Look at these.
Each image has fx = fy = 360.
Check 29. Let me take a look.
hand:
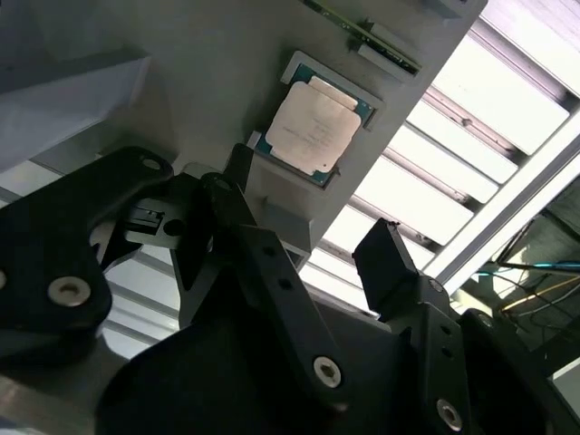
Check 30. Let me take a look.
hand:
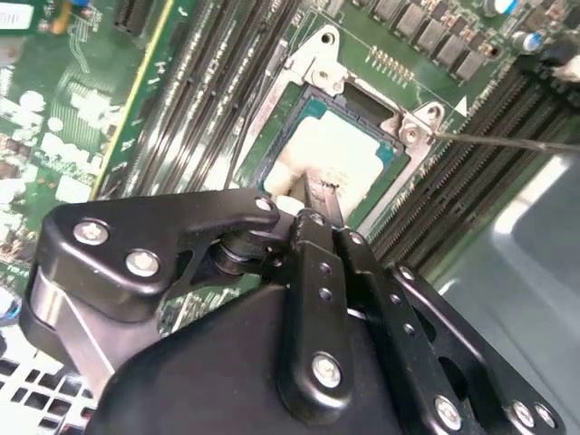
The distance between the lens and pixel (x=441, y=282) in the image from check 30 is 197 millimetres.
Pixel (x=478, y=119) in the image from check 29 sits 216 millimetres from the camera.
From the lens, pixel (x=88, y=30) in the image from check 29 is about 188 millimetres away.
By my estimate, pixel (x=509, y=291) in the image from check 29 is 1333 millimetres from the camera.
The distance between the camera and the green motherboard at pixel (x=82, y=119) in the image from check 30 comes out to 154 millimetres.
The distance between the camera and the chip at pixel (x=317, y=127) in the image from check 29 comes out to 196 millimetres.
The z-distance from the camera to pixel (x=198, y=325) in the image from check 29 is 71 millimetres.
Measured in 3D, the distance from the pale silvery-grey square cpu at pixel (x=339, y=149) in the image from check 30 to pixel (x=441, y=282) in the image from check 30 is 100 millimetres.
